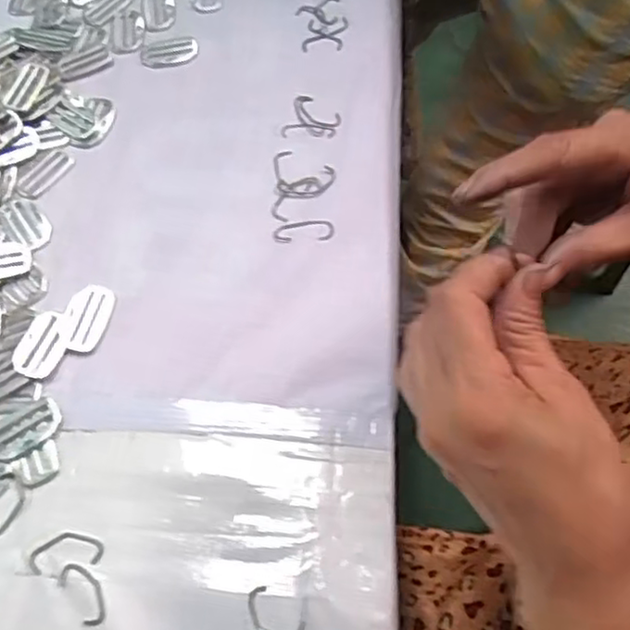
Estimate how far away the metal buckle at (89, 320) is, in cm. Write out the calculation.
Edges: (98, 285), (72, 353)
Physical size ~ 4.9 cm
Size in pixels = sqrt((98 - 72)**2 + (353 - 285)**2) = 73 px
Focal length ~ 680 px
Depth = focal length * physical size / size in pixels = 680 * 4.9 / 73 = 45.6 cm
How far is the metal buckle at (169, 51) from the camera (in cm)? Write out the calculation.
Edges: (139, 55), (199, 49)
Physical size ~ 5.0 cm
Size in pixels = sqrt((199 - 139)**2 + (55 - 49)**2) = 60 px
Depth = focal length * physical size / size in pixels = 680 * 5.0 / 60 = 56.7 cm
